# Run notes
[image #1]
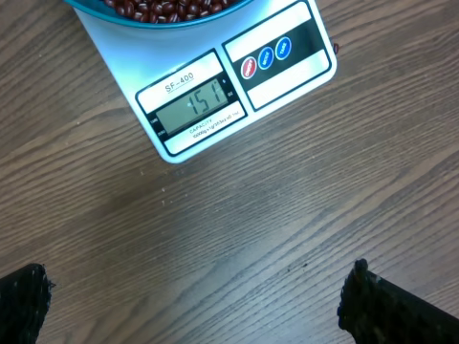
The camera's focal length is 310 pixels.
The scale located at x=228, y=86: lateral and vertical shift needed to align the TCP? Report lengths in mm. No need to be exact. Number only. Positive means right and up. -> (20, 28)
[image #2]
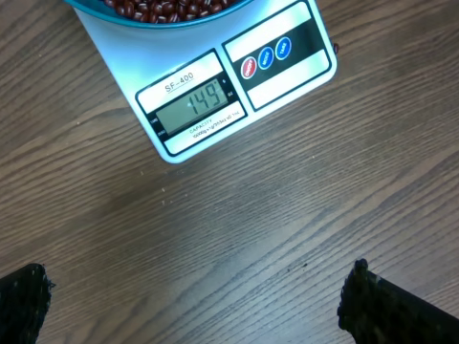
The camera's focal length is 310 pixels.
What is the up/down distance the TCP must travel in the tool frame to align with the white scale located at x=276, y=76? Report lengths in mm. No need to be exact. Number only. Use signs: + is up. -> 34
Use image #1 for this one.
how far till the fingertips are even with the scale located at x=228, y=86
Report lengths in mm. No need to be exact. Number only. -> 167
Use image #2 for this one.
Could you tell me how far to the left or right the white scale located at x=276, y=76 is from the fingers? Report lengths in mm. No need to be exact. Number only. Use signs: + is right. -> 57
